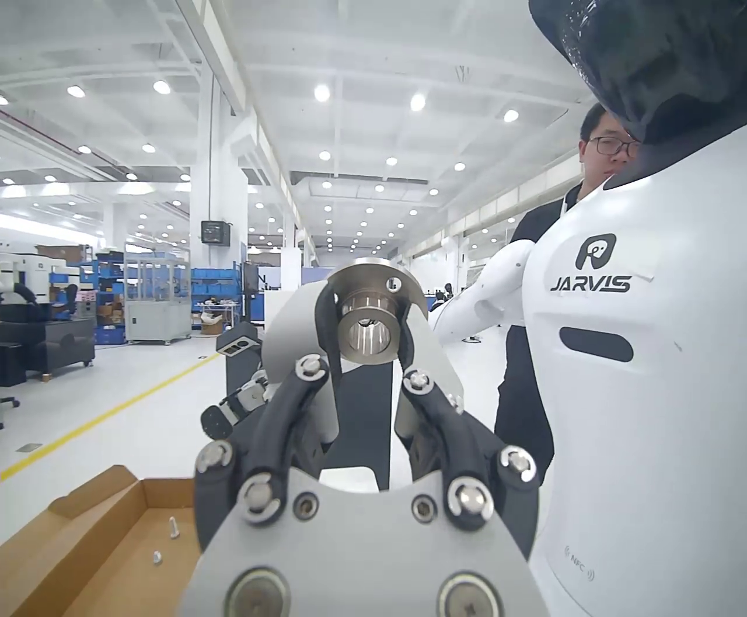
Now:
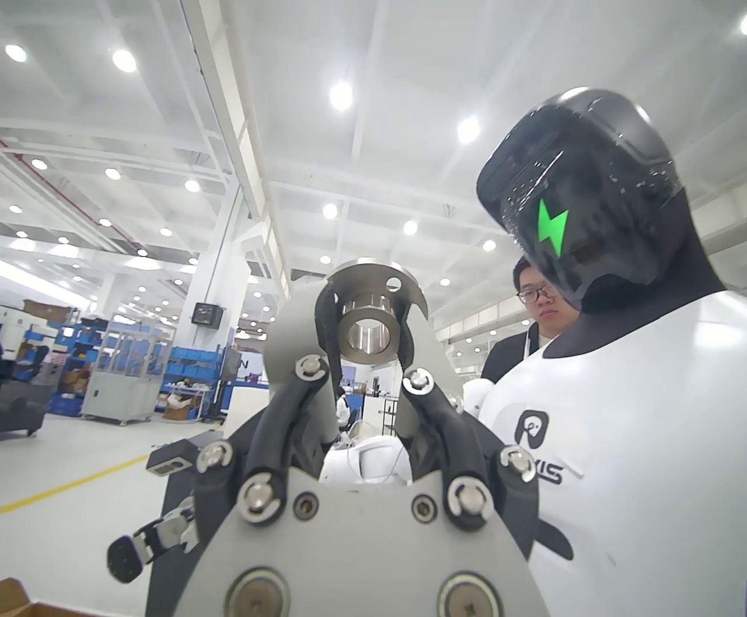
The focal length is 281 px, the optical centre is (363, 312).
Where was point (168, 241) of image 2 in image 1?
[154, 159]
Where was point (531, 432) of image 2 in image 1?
[595, 255]
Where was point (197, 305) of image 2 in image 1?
[203, 223]
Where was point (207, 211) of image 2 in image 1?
[186, 115]
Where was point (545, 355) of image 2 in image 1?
[606, 187]
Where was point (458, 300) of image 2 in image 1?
[474, 186]
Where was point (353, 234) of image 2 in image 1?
[352, 119]
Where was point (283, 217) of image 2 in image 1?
[270, 109]
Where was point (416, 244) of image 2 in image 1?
[426, 122]
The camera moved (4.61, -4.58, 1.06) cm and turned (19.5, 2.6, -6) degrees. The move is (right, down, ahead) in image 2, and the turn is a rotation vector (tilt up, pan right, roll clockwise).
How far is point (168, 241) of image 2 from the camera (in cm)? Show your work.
Match in image 1: (154, 159)
Lens distortion: too large to triangulate
Depth by eye ≈ 710.8 cm
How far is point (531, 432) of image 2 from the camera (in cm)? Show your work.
Match in image 1: (595, 255)
Lens distortion: too large to triangulate
Depth by eye ≈ 22.0 cm
